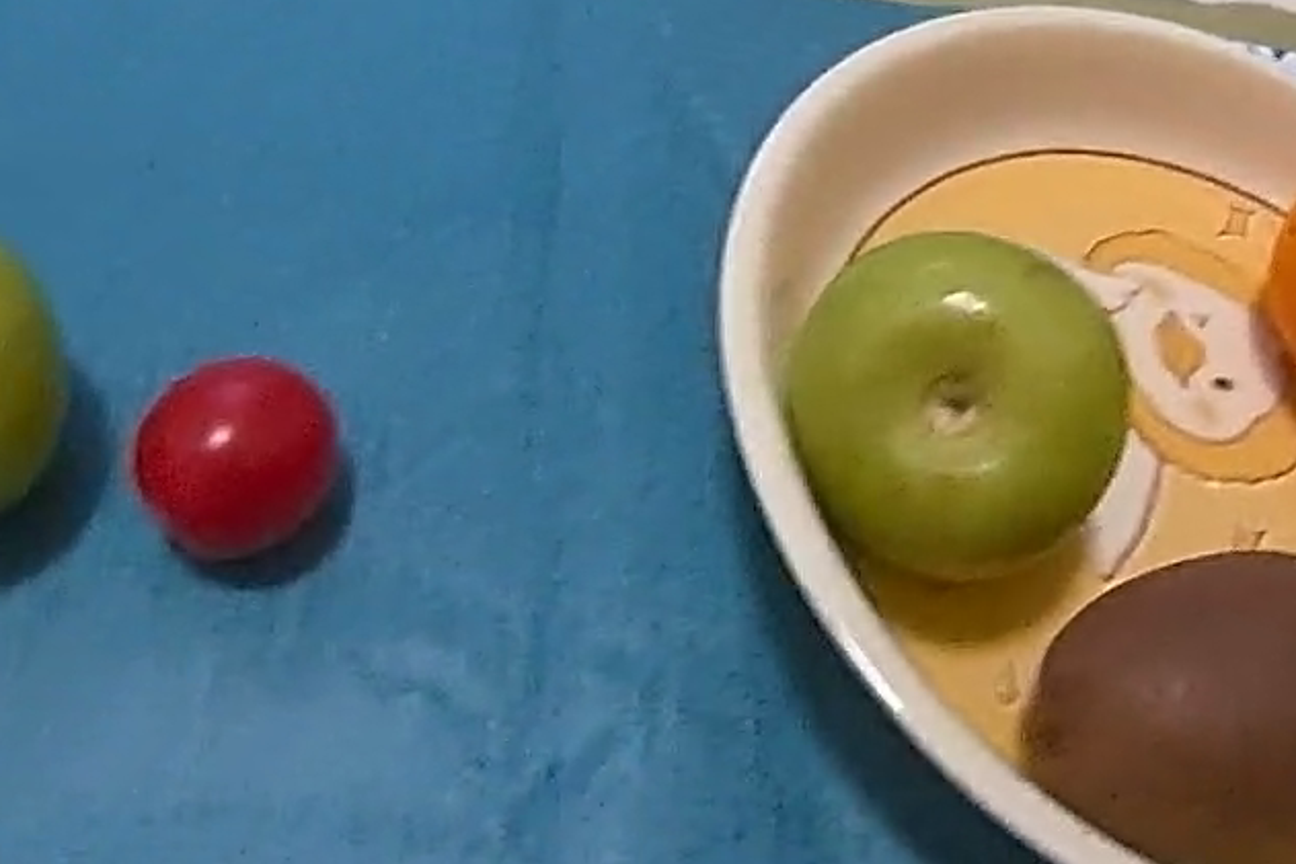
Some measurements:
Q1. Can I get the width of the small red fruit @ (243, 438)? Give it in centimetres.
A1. approximately 3.2 cm

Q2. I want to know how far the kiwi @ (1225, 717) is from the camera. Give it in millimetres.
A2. approximately 157 mm

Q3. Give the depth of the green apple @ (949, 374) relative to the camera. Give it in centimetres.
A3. approximately 16.8 cm

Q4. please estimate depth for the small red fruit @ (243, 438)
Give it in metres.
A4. approximately 0.185 m

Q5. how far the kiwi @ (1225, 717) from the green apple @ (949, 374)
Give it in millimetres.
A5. approximately 61 mm

